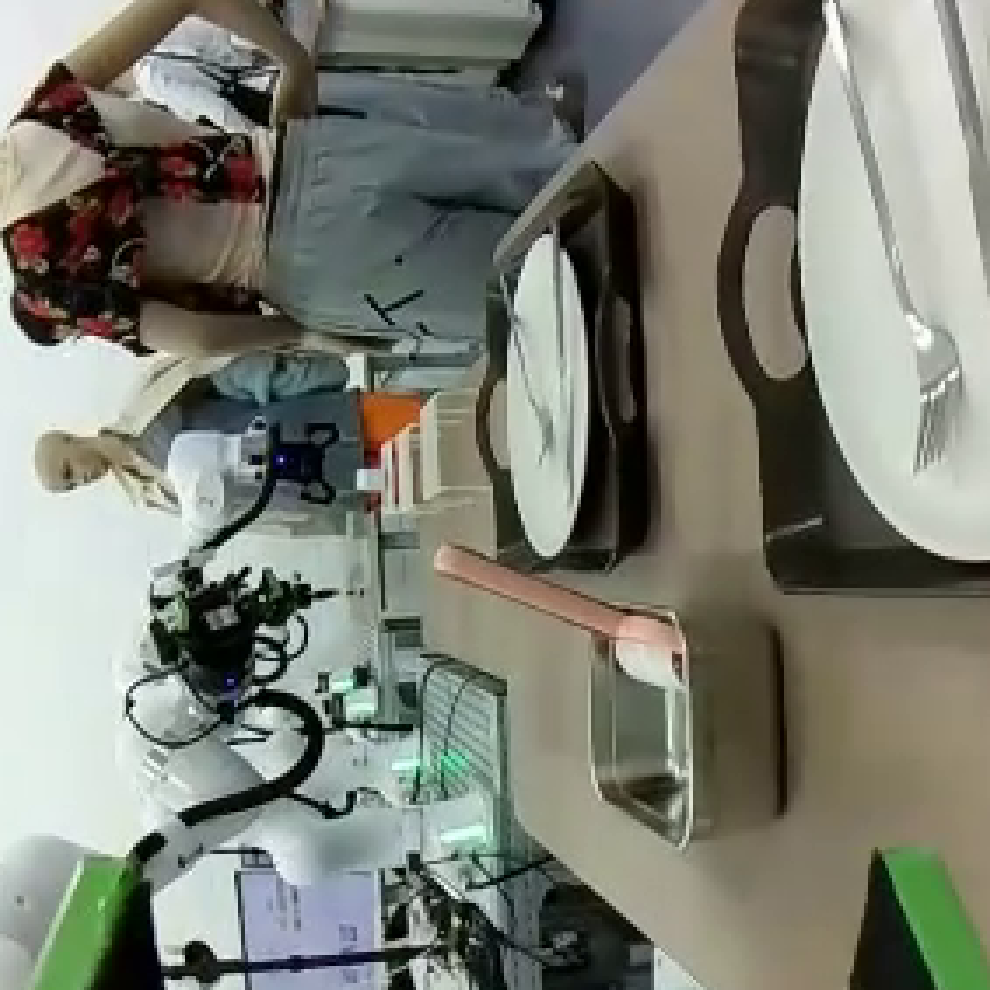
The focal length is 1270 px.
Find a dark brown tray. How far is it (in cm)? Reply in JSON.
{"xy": [589, 218], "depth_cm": 91.0}
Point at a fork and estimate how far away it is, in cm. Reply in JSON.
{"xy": [932, 348], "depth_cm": 48.1}
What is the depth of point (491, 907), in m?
2.164
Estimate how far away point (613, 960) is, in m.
2.305
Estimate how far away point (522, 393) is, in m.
1.093
